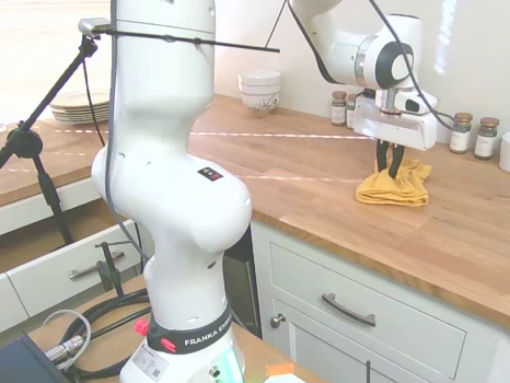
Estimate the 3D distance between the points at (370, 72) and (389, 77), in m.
0.036
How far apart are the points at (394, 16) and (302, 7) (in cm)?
23.5
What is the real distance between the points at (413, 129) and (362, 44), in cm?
21.1
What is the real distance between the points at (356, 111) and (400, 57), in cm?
21.2
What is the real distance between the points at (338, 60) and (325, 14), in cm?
8.5
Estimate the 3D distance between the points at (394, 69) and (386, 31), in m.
0.078
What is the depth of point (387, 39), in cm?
78.6
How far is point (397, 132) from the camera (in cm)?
94.1
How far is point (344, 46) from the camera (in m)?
0.820
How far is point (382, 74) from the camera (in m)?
0.790
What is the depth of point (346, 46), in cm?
81.7
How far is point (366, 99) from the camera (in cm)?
97.7
